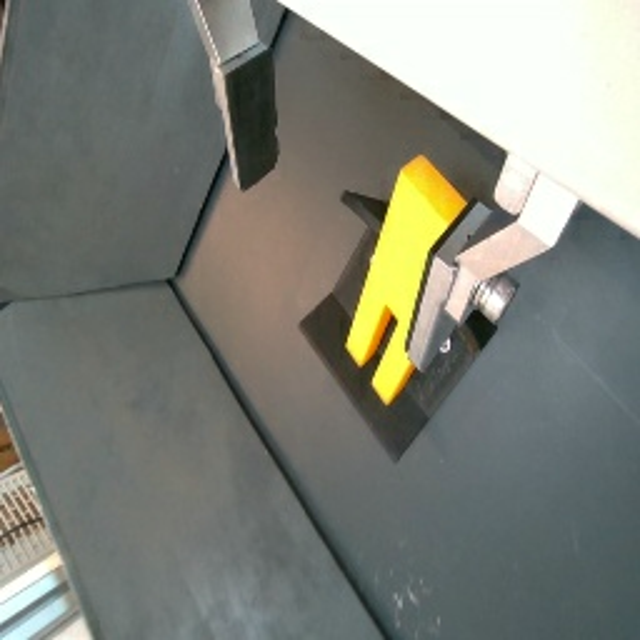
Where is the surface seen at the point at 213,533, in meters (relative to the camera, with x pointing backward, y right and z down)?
(-0.385, -0.098, 0.159)

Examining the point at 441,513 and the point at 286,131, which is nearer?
the point at 441,513

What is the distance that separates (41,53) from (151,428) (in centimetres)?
29.4

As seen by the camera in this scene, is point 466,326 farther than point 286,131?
No

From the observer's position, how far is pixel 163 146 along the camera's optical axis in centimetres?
40.4

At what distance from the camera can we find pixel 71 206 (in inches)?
16.85

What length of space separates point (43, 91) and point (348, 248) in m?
0.320

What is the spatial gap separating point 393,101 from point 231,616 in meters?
0.374

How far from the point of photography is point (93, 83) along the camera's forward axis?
37.6cm

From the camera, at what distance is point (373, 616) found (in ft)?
1.220

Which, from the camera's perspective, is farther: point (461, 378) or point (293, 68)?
point (293, 68)

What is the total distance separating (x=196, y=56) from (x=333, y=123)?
0.143 metres

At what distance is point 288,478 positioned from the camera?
0.413 m

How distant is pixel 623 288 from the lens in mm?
251

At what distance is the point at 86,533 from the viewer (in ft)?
1.258

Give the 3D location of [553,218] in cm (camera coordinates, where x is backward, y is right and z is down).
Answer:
(-8.3, 5.2, -1.6)

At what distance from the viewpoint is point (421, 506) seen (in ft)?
1.107

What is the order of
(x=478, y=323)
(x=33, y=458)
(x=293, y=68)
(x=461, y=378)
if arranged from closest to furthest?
(x=478, y=323) < (x=461, y=378) < (x=293, y=68) < (x=33, y=458)

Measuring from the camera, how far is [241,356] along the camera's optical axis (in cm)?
43.4

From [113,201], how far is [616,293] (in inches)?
18.17

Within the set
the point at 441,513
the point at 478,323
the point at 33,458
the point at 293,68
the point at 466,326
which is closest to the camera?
the point at 466,326

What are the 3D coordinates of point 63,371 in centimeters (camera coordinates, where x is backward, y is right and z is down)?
(-44.0, -28.4, 4.4)

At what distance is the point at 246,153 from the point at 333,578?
0.325m
